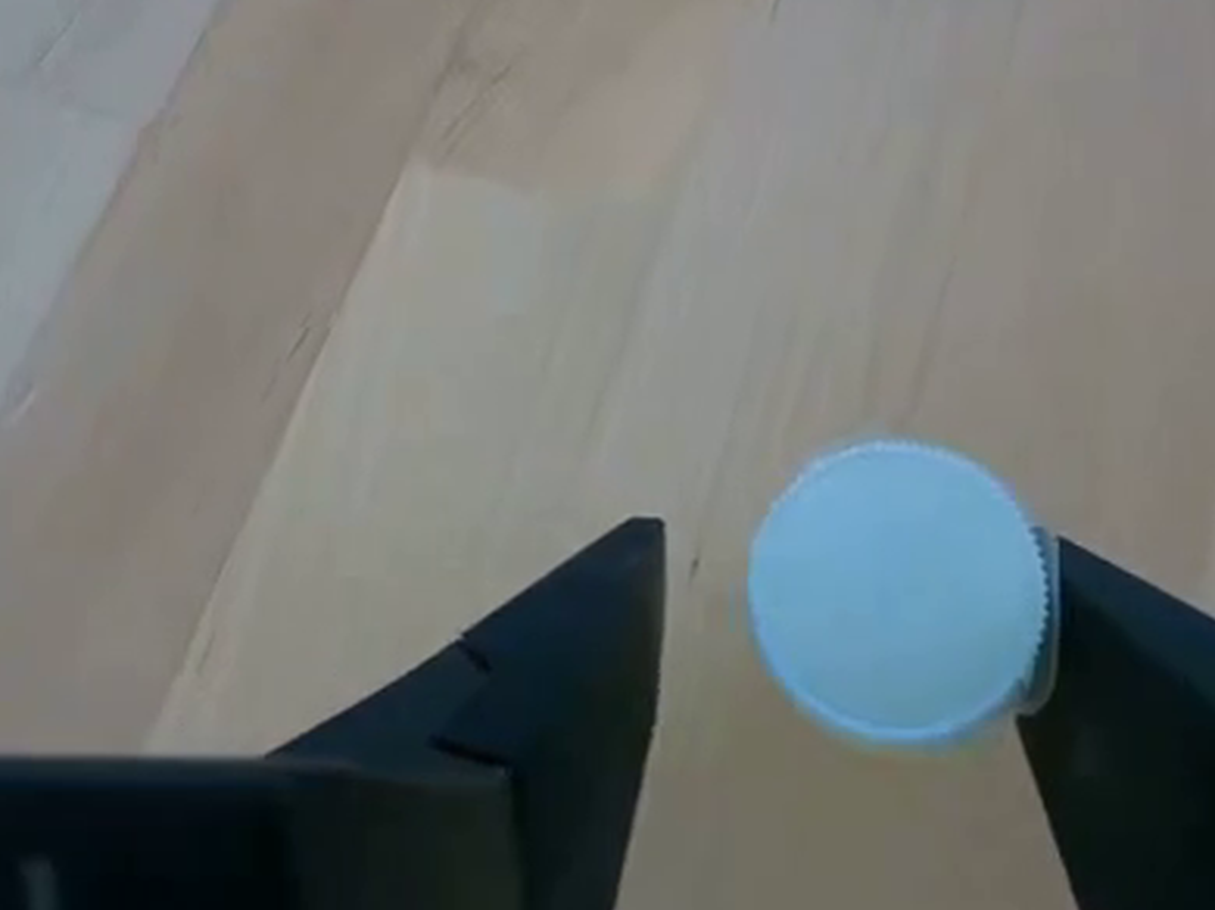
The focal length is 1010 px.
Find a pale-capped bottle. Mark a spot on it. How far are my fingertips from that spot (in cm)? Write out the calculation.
Where the fingertips would meet: pixel (838, 575), depth ≈ 11.0 cm
Pale-capped bottle: pixel (898, 593), depth ≈ 8.5 cm
Ahead = object depth - fingertip depth = 8.5 - 11.0 = -2.5 cm
Right of the fingertips ≈ 0.3 cm
Down from the fingertips ≈ -0.3 cm
Total distance = sqrt(ahead^2 + right^2 + down^2) = sqrt((-2.5)^2 + 0.3^2 + (-0.3)^2) = 2.5 cm
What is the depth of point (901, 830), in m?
0.138
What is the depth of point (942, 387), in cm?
15.7
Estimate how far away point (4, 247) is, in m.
0.172
